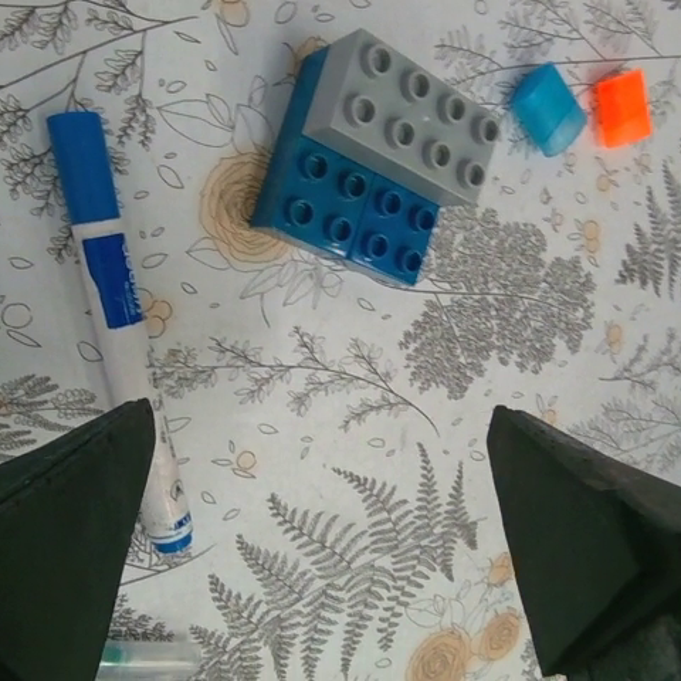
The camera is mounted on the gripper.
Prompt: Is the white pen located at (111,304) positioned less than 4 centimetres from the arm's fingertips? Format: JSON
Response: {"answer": false}

